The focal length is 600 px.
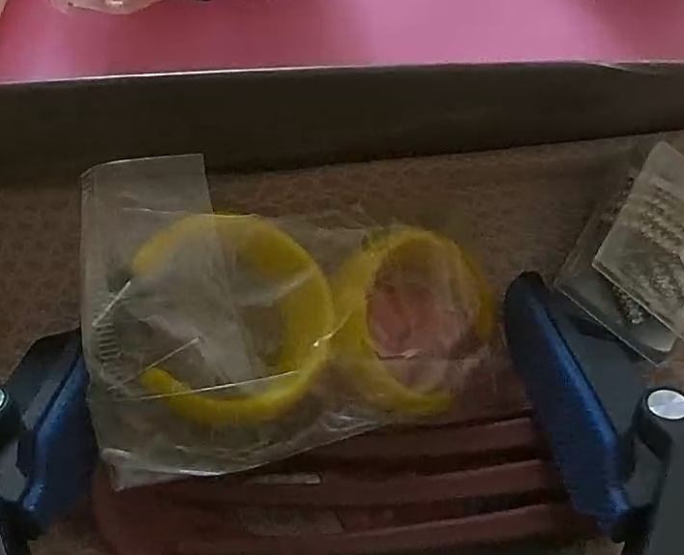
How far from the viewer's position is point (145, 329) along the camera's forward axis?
92mm

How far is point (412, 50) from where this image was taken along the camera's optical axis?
0.141 metres

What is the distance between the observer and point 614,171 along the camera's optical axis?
5.24 inches

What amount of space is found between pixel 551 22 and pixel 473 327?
0.321 feet

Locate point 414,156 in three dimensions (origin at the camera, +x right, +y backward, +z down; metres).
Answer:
(0.016, -0.127, -0.026)

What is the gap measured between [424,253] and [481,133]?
3.1 cm

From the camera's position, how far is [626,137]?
13.6 cm

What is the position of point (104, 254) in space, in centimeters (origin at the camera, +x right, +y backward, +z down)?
(-3.9, -9.5, -0.3)

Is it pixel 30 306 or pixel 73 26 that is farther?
pixel 73 26

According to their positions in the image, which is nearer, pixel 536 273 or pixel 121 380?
pixel 121 380

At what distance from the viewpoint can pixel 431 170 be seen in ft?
0.419

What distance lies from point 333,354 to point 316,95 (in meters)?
0.044

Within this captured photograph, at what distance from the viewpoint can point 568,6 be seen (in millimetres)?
156

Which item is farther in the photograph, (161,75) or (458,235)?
(458,235)

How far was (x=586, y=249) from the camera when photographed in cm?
11.7

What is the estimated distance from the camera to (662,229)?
115mm

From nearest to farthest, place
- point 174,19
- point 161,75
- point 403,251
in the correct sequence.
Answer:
point 161,75 → point 403,251 → point 174,19

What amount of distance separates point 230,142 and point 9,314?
0.056m

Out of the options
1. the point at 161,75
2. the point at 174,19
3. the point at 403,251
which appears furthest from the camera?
the point at 174,19

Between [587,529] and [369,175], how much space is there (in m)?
0.088

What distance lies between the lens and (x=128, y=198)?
0.099 m

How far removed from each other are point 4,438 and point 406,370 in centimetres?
6.6

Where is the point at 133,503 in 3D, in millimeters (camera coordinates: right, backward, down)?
(-34, -92, 40)
